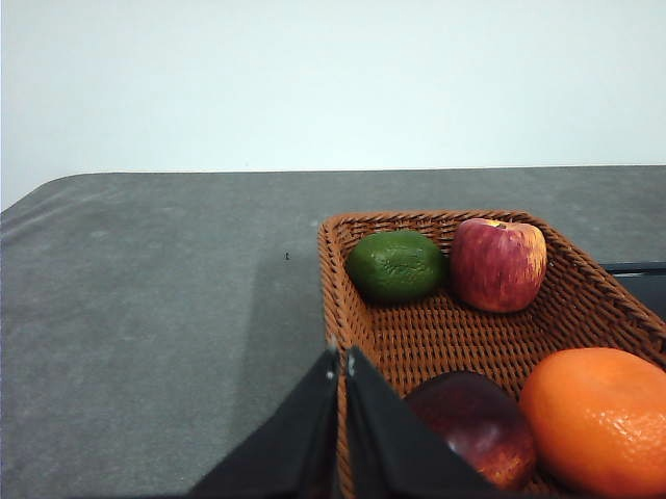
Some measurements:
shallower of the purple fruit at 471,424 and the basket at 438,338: purple fruit
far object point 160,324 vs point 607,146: point 607,146
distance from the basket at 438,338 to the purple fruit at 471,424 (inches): 5.6
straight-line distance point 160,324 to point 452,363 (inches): 8.9
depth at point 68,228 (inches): 21.2
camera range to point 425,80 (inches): 27.8
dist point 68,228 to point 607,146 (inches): 31.3
